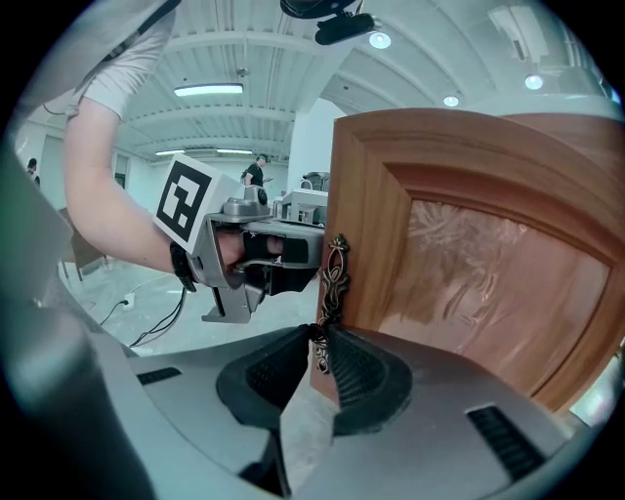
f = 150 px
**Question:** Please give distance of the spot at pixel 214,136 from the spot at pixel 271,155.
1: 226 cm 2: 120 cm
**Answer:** 1

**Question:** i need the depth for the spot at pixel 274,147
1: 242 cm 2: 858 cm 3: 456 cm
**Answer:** 3

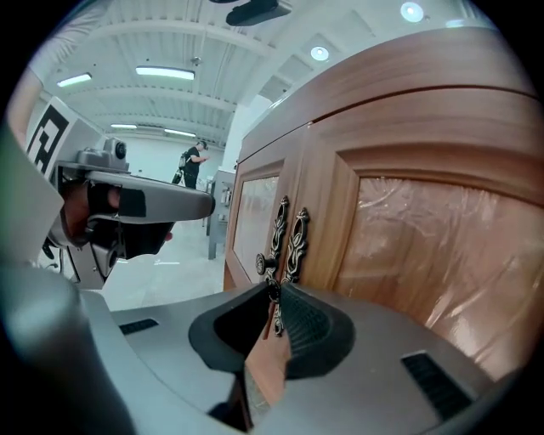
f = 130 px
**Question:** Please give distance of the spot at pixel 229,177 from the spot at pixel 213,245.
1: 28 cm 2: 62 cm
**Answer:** 2

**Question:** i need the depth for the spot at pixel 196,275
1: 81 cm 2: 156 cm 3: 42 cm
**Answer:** 1

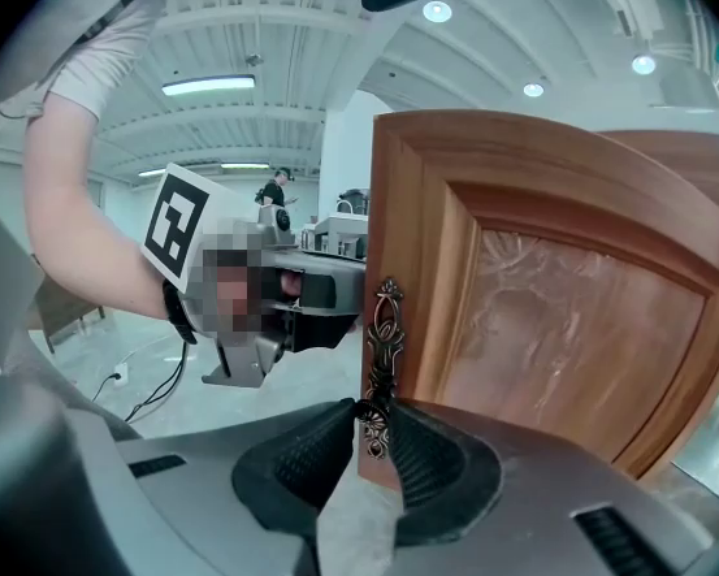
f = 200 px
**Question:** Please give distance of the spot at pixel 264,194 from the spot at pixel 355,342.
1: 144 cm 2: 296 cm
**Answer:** 2

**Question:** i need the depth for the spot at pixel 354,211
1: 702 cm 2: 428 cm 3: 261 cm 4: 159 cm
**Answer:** 3

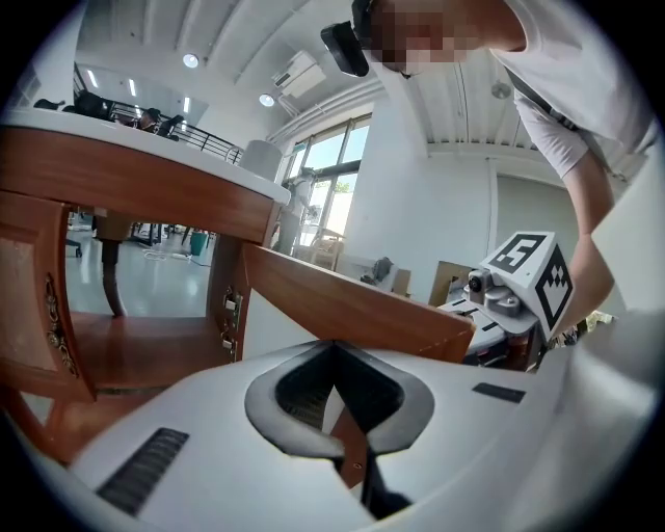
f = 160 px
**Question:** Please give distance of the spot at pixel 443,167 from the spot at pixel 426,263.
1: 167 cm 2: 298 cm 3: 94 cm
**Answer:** 1

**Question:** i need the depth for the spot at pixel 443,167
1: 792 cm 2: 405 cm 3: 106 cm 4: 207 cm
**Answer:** 4

